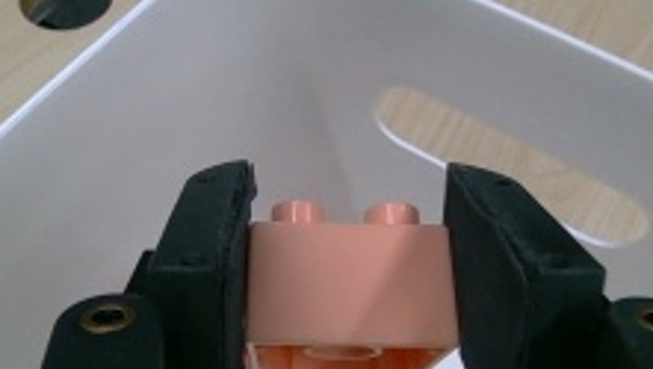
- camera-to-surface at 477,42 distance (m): 0.16
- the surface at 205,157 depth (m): 0.20
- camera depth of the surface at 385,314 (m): 0.10
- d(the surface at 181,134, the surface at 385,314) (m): 0.10
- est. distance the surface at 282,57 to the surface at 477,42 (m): 0.06
